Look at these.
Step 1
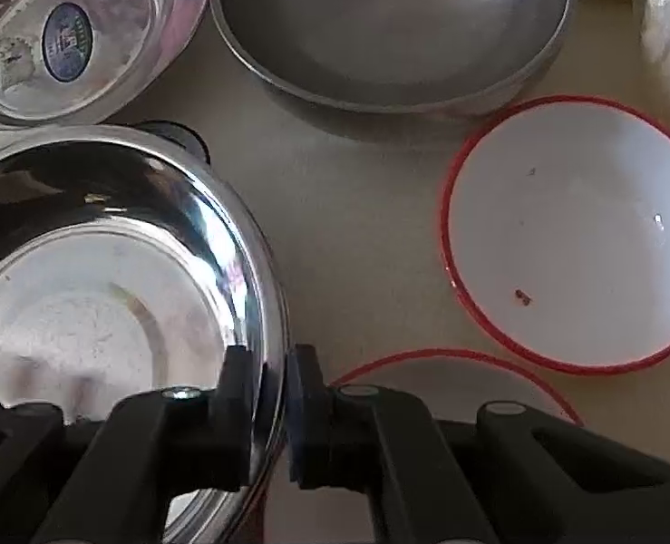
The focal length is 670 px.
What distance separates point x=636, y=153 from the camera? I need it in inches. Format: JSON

{"answer_in": 8.1}

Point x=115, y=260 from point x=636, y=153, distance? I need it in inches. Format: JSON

{"answer_in": 6.7}

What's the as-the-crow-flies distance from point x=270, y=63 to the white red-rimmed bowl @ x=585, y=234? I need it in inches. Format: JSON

{"answer_in": 4.9}

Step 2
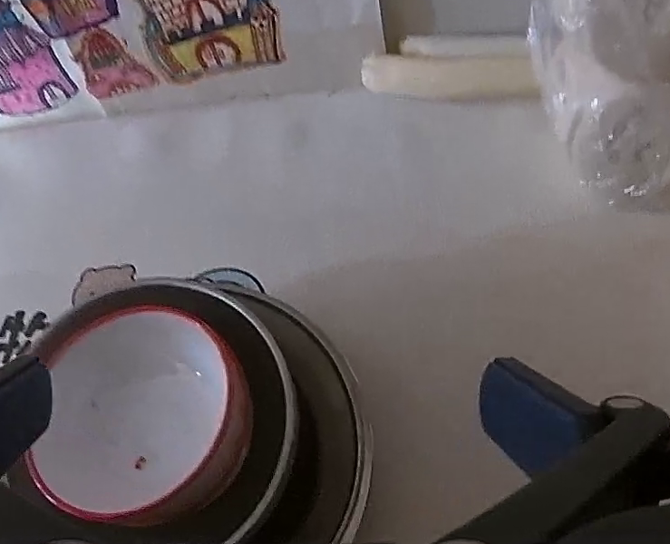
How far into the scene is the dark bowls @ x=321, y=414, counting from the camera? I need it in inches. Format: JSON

{"answer_in": 10.3}

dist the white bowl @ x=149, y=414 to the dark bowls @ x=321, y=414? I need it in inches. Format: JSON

{"answer_in": 2.6}

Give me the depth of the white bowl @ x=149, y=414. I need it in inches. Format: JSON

{"answer_in": 9.6}

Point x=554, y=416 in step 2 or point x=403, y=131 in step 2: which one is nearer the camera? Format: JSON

{"answer": "point x=554, y=416 in step 2"}

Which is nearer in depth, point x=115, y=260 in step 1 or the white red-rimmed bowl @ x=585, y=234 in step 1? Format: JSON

{"answer": "point x=115, y=260 in step 1"}

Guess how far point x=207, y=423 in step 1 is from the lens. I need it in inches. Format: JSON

{"answer_in": 3.9}

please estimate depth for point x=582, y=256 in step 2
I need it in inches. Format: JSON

{"answer_in": 12.5}

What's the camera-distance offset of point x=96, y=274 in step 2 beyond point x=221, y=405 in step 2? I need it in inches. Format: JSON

{"answer_in": 5.3}

